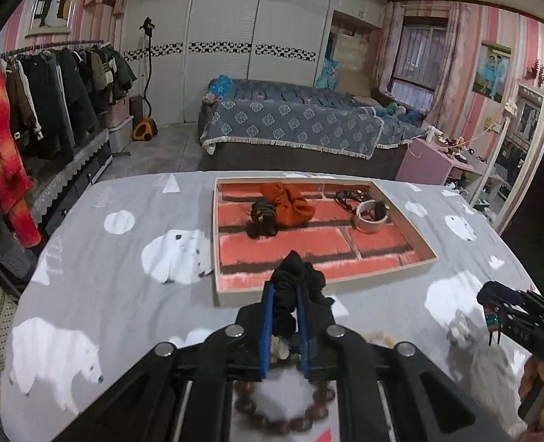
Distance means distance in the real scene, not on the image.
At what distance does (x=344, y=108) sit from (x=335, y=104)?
0.22 m

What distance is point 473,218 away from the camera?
468 mm

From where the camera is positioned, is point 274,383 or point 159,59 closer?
point 274,383

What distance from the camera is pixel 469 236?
402 mm

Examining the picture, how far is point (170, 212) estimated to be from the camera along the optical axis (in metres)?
0.36

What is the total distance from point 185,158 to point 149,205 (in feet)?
6.81

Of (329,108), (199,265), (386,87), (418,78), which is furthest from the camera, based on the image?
(386,87)

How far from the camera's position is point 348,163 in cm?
175.7

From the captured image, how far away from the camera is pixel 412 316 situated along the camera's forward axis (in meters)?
0.25

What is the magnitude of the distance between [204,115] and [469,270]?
271.3 cm

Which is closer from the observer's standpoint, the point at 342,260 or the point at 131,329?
the point at 131,329

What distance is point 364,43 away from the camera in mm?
2737

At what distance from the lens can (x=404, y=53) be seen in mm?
2393

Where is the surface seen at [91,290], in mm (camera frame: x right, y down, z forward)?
(-238, 89, 223)

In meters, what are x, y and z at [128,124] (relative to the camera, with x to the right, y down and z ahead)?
(-1.828, -1.226, 2.317)

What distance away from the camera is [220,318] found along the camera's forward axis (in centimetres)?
23.7

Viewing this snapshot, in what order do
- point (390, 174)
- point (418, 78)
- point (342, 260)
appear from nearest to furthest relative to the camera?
point (342, 260) → point (390, 174) → point (418, 78)

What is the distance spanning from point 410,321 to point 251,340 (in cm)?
27.4

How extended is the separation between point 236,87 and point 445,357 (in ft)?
9.93

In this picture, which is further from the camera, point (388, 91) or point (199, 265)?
point (388, 91)

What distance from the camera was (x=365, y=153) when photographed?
1716 mm

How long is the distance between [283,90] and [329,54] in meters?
1.08

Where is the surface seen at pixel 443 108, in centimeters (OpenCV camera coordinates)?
(185.3, -126.1, 178.6)
